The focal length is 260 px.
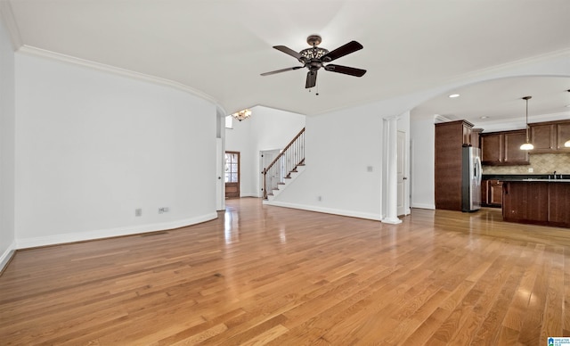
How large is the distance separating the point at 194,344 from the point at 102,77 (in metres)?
4.31

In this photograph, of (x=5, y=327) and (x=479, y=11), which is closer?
(x=5, y=327)

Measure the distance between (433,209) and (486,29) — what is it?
5691 mm

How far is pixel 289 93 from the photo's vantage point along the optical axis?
5465 millimetres

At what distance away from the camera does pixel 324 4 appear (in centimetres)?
260

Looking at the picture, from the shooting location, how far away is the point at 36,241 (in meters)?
3.62

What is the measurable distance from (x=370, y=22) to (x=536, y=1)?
60.2 inches

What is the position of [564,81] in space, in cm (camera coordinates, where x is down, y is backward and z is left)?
(-167, -479, -511)

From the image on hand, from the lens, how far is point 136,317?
6.16 ft

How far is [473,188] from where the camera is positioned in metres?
7.17

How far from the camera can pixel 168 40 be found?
3328mm

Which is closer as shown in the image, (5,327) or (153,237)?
(5,327)

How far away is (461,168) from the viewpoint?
7227 millimetres

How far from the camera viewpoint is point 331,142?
6859 mm

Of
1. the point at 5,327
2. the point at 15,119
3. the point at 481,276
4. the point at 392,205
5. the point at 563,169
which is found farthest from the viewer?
the point at 563,169

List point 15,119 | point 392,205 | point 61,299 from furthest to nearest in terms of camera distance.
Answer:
1. point 392,205
2. point 15,119
3. point 61,299

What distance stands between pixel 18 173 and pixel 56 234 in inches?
38.0

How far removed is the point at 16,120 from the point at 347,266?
4.65m

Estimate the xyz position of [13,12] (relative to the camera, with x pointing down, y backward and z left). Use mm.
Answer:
(-1704, -2773, 2875)

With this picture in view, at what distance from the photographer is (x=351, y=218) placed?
19.7 ft

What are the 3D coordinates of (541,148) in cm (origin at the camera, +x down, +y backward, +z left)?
(-68, -732, -716)

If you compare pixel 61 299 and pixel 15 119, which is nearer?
pixel 61 299

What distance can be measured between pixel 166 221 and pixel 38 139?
7.20 feet
